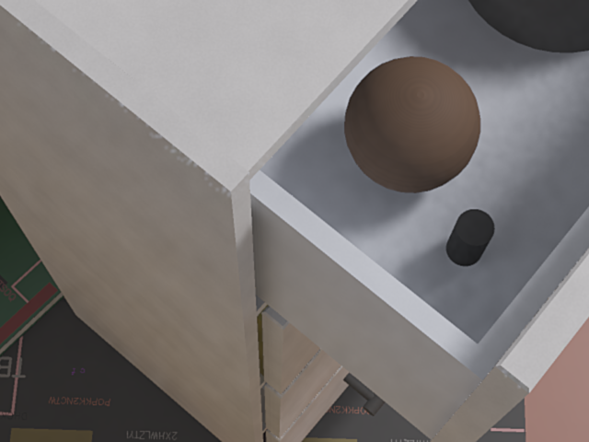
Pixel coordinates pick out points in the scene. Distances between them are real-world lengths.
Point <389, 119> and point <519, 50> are 10cm apart.
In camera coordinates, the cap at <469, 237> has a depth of 46cm.
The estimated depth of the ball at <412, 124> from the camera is 44cm.
